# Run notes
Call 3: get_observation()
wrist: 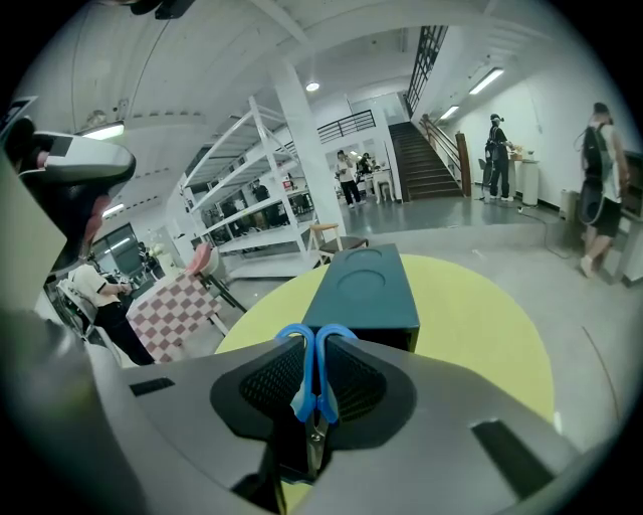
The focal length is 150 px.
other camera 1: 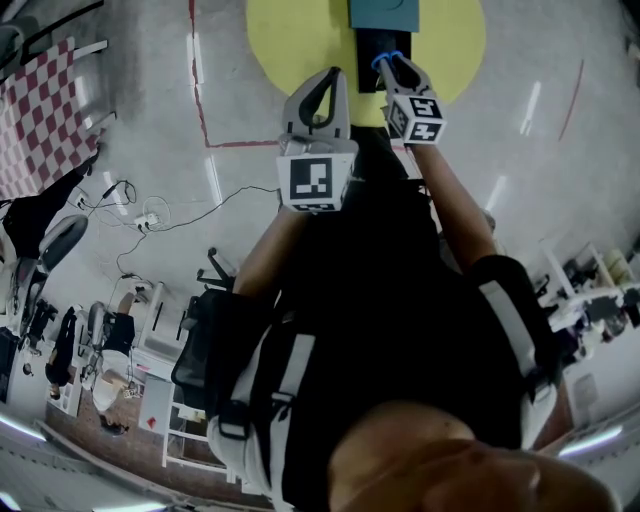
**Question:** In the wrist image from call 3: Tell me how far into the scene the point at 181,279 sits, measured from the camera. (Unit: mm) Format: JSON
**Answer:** {"value_mm": 916}

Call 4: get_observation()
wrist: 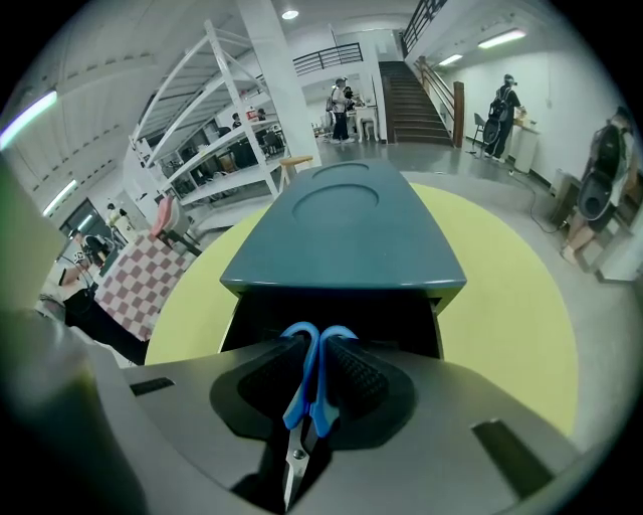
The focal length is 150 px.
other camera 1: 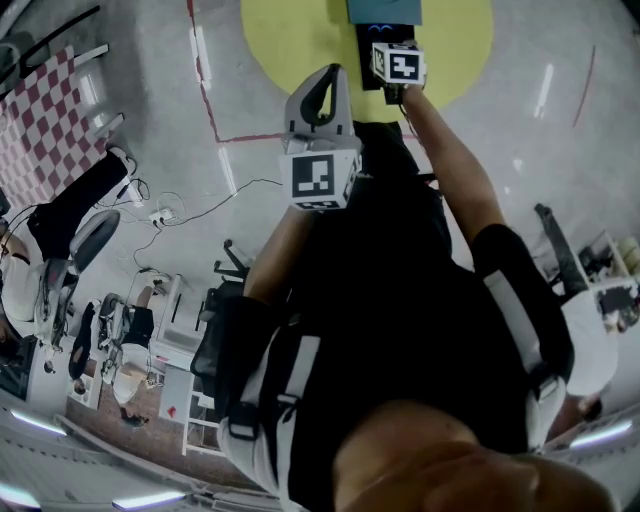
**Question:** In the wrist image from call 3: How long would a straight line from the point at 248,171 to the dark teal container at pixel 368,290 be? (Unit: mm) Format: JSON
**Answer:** {"value_mm": 1801}

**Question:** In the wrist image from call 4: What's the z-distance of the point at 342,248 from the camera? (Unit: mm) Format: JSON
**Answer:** {"value_mm": 92}

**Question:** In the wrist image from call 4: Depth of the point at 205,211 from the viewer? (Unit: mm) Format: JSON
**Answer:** {"value_mm": 2412}

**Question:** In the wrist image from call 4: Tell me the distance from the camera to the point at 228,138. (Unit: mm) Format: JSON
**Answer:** {"value_mm": 900}

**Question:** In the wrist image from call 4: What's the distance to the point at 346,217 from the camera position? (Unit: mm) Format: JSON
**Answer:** {"value_mm": 113}

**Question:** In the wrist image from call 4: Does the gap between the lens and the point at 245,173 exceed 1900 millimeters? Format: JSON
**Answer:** {"value": false}

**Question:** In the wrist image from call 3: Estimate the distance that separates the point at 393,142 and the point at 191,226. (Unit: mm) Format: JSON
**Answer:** {"value_mm": 6162}

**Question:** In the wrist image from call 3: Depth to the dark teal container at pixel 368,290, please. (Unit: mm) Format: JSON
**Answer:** {"value_mm": 223}

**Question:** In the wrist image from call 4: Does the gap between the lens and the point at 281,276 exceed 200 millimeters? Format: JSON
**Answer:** {"value": false}

